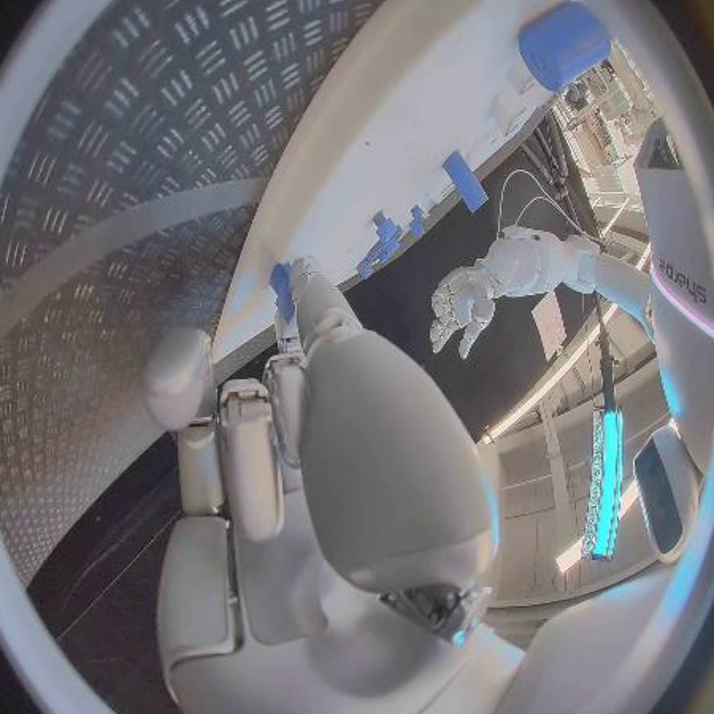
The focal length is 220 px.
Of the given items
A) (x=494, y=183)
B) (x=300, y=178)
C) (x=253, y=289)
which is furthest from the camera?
(x=494, y=183)

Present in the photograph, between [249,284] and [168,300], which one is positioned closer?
[168,300]

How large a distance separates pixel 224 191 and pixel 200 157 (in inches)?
0.64

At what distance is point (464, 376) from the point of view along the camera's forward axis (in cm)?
121.7

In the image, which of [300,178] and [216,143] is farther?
[300,178]

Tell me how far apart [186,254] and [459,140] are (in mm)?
171

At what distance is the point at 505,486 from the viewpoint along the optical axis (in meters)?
2.35

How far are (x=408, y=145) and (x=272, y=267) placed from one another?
0.09 meters

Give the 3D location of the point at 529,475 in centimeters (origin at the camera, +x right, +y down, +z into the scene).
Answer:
(227.7, 123.7, 214.3)

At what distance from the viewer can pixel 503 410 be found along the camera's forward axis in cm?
121.0

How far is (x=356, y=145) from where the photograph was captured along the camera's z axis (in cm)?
6.1

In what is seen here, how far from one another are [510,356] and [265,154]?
1.43 m

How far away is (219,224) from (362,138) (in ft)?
0.19

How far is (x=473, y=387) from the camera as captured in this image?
1221mm

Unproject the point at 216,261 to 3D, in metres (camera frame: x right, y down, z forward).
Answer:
(-0.061, -0.034, 0.078)

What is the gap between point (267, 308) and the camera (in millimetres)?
168

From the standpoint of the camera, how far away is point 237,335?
157 millimetres

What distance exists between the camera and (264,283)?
0.12 meters

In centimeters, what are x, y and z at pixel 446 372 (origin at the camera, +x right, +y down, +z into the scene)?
(53.9, 7.2, 122.7)

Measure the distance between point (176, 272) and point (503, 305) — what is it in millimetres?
1348

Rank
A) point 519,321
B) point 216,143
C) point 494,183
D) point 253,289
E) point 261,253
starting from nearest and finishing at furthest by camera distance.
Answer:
point 216,143 < point 261,253 < point 253,289 < point 494,183 < point 519,321

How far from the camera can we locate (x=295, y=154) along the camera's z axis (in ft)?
0.20
